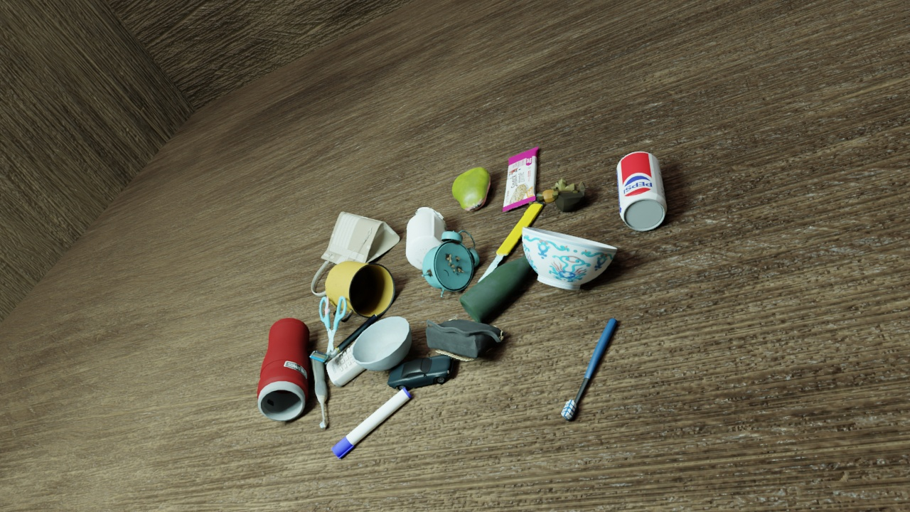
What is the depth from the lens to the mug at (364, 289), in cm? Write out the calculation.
Opposite edges: (325, 289), (395, 289)
True size across the line of sight ~ 13.1 cm
Apparent size = 395 - 325 = 70 px
Focal length ~ 650 px
Distance from the camera = focal length * true size / apparent size = 650 * 13.1 / 70 = 121.6 cm
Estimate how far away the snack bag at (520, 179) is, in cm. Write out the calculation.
Opposite edges: (538, 147), (502, 210)
True size across the line of sight ~ 14.6 cm
Apparent size = sqrt((538 - 502)**2 + (210 - 147)**2) = 73 px
Distance from the camera = focal length * true size / apparent size = 650 * 14.6 / 73 = 130.0 cm
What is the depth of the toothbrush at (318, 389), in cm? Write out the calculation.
Opposite edges: (318, 351), (322, 429)
True size across the line of sight ~ 13.4 cm
Apparent size = sqrt((322 - 318)**2 + (429 - 351)**2) = 78 px
Distance from the camera = focal length * true size / apparent size = 650 * 13.4 / 78 = 111.7 cm
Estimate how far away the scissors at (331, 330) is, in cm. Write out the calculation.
Opposite edges: (327, 297), (327, 356)
True size across the line of sight ~ 10.7 cm
Apparent size = 356 - 297 = 59 px
Distance from the camera = focal length * true size / apparent size = 650 * 10.7 / 59 = 117.9 cm
